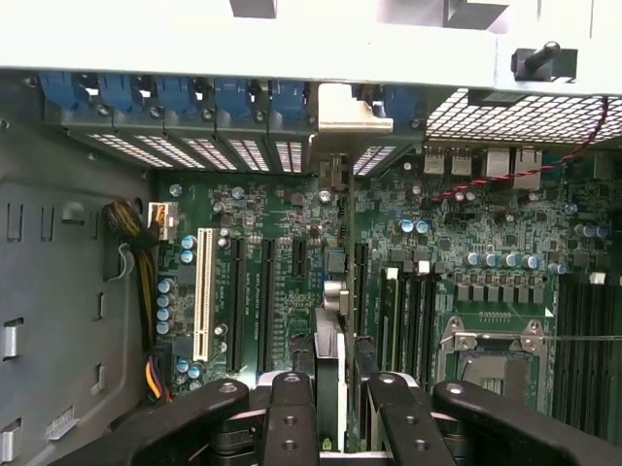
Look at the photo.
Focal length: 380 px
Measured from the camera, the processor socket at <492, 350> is 0.261 m away.
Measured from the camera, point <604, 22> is 0.285 m away.
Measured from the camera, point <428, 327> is 0.259 m away.
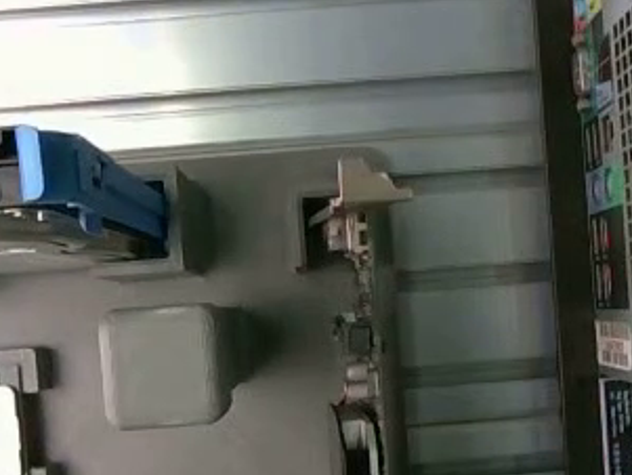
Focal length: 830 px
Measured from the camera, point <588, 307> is 0.322 m away.
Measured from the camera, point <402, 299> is 0.343 m away.
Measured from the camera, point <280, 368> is 0.337 m away.
